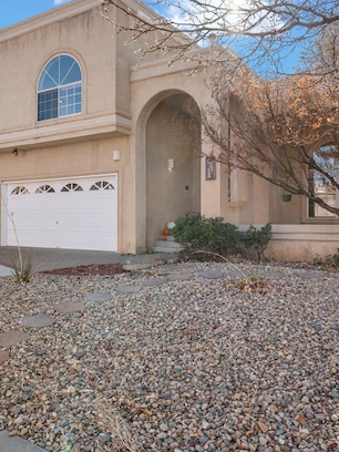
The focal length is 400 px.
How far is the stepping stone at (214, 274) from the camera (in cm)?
574.6
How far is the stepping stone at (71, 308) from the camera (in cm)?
464.5
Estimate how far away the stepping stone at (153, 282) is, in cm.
563.9
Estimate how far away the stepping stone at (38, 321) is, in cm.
421.9
